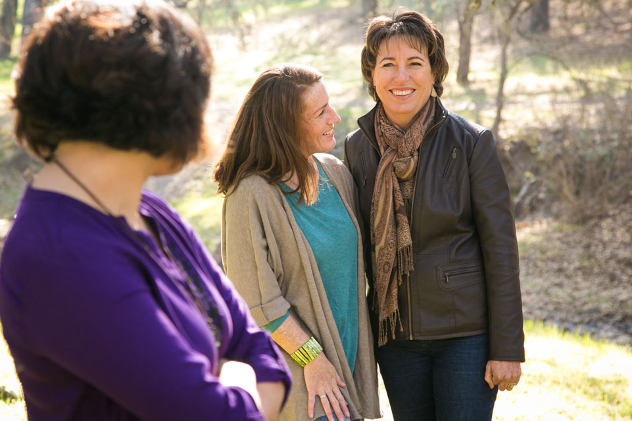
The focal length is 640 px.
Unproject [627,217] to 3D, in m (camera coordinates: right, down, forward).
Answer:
(5.28, 0.12, 10.91)

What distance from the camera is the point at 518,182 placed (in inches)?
510

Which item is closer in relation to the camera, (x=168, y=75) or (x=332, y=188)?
(x=168, y=75)

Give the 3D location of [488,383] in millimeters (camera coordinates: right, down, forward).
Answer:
(719, 721, 2679)

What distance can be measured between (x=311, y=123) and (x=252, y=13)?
3365 cm

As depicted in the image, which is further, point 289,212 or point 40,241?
point 289,212

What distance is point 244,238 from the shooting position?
8.29 feet

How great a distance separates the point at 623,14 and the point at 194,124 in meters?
24.0

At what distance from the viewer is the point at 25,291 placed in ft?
3.55

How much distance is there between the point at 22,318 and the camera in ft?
3.59

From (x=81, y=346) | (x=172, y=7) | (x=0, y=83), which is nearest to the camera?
(x=81, y=346)

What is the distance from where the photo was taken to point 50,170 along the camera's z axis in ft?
3.95

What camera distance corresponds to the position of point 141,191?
4.55 ft

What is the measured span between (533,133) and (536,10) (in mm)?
12109

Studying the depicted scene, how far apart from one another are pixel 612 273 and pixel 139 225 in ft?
33.2

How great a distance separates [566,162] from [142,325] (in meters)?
11.2

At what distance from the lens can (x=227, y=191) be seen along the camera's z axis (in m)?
2.62

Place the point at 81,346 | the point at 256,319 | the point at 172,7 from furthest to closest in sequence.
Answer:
the point at 256,319, the point at 172,7, the point at 81,346

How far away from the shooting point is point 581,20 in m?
21.8

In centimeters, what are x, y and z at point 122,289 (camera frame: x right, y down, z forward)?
(-33, 14, 110)

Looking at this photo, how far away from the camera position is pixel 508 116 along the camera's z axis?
14111 mm

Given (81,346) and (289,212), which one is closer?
(81,346)

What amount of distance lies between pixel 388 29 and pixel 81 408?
2179 mm
